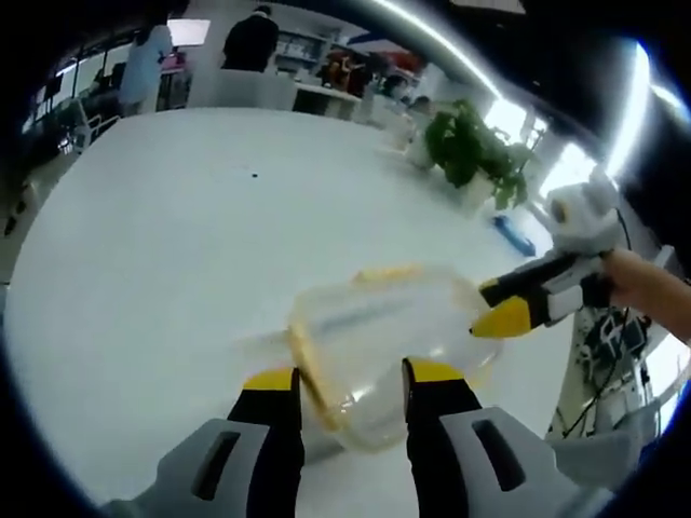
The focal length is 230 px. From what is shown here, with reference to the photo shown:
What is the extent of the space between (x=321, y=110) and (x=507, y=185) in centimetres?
306.8

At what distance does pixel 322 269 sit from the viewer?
253mm

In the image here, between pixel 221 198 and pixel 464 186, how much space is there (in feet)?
1.92

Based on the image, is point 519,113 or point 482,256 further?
point 519,113

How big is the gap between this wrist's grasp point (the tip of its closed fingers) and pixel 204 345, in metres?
0.12

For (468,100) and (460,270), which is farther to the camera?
(468,100)

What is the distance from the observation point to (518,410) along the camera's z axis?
0.19 meters

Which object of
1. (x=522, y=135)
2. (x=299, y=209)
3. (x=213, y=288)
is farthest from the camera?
(x=522, y=135)

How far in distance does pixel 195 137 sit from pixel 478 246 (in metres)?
0.70

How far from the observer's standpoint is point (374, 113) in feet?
4.72

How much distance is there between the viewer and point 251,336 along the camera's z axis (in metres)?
0.17

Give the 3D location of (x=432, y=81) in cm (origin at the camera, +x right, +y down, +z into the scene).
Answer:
(186.1, -413.9, 389.8)

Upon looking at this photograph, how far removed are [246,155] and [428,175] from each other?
22.03 inches

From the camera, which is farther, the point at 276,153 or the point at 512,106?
the point at 512,106

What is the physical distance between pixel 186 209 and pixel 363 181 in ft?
1.12

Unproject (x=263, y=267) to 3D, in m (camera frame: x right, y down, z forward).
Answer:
(-0.092, 0.008, 0.226)

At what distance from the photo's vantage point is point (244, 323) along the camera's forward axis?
0.582 ft

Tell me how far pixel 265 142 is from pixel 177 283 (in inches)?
16.21

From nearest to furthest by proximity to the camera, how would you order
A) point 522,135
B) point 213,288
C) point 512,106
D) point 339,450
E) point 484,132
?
1. point 339,450
2. point 213,288
3. point 484,132
4. point 522,135
5. point 512,106

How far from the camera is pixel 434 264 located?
337mm

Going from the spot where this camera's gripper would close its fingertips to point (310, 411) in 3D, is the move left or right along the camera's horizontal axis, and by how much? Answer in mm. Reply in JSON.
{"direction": "left", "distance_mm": 29}

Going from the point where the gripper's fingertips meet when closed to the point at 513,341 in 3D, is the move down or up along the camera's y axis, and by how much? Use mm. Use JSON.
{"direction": "down", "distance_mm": 79}

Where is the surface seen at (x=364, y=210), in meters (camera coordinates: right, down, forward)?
(0.020, -0.080, 0.375)

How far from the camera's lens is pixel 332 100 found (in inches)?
103.11

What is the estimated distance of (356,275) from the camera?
264mm

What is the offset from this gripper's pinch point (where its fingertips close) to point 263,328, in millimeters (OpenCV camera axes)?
(-74, 9, 57)

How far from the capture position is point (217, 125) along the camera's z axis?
47.3cm
